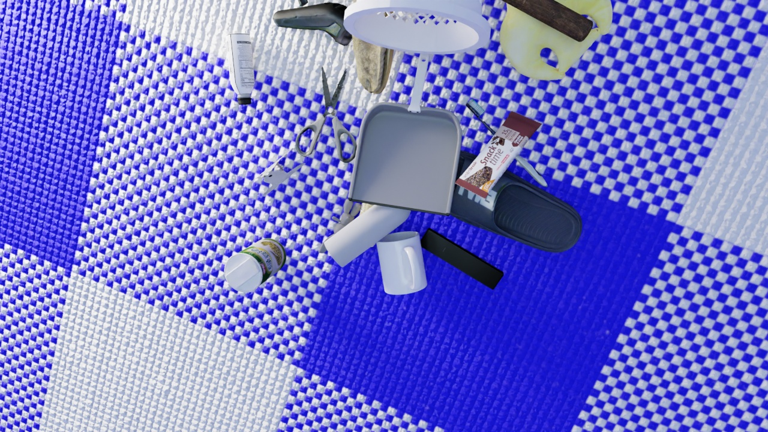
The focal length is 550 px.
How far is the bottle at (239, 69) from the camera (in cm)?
93.8
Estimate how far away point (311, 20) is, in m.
0.872
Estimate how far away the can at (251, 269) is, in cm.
95.9
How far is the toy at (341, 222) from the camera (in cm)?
96.6
